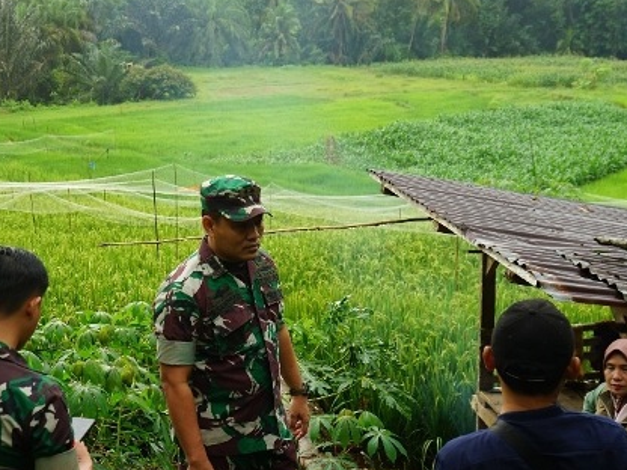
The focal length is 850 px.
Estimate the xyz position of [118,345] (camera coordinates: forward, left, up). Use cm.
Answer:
(297, 68, -39)

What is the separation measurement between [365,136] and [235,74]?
376 cm

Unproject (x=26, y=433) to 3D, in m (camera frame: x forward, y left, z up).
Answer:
(1.39, 0.48, -0.33)

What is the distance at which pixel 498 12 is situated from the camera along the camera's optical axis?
55.7 feet

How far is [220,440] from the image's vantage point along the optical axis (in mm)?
2038

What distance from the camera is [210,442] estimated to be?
2042 mm

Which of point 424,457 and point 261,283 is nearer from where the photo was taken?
point 261,283

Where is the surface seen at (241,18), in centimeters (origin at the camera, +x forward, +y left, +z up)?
(1786, 152, 458)

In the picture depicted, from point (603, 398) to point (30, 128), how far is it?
492 inches

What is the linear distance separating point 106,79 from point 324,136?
411 centimetres

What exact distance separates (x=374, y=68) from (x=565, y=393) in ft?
46.0

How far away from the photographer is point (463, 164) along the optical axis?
13.1 metres

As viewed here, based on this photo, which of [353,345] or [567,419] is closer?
[567,419]

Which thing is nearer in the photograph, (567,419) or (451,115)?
(567,419)

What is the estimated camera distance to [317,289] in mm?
6504

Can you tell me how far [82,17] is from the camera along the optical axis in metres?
15.8

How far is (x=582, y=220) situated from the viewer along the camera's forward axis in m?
4.03

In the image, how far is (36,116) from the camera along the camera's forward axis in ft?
45.6

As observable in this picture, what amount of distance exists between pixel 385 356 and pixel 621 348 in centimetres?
232

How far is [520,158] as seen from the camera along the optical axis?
520 inches

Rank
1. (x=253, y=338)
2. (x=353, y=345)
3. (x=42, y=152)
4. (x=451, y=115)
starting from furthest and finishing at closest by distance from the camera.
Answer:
1. (x=451, y=115)
2. (x=42, y=152)
3. (x=353, y=345)
4. (x=253, y=338)

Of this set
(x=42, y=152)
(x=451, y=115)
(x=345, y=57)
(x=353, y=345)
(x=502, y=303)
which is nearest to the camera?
(x=353, y=345)

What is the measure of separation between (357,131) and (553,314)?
42.8 ft
